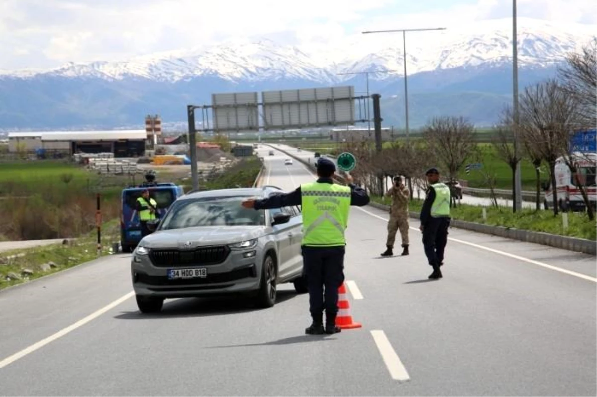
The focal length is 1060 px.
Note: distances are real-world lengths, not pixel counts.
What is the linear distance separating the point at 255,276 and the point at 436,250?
556 centimetres

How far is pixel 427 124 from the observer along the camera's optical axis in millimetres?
73750

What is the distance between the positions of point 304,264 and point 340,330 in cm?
82

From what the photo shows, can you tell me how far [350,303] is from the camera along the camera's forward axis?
14.6 metres

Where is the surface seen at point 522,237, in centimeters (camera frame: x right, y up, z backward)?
(667, -116, -3169)

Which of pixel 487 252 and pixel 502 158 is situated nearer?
pixel 487 252

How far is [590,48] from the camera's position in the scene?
28266mm

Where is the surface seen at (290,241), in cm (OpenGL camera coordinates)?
(-12, -64, -1589)

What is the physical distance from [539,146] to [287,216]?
860 inches

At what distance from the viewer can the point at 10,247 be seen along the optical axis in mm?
39438

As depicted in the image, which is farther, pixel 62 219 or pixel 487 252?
pixel 62 219

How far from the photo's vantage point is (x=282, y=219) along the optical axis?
14844 mm

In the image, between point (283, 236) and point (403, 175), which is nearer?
point (283, 236)

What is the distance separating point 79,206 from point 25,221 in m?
3.10

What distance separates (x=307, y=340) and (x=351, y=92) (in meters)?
59.7

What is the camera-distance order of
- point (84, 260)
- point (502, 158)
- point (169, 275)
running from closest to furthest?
1. point (169, 275)
2. point (84, 260)
3. point (502, 158)

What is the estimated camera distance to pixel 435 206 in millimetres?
18656

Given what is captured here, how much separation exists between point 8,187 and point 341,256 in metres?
71.4

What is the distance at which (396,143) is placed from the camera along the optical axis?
7931cm

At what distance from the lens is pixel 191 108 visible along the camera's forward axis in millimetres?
66750

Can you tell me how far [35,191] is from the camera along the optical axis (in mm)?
71688

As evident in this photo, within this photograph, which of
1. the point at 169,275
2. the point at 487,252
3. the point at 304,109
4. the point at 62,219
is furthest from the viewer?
the point at 304,109

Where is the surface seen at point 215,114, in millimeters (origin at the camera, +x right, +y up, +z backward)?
(-5528, 5561, -70500)
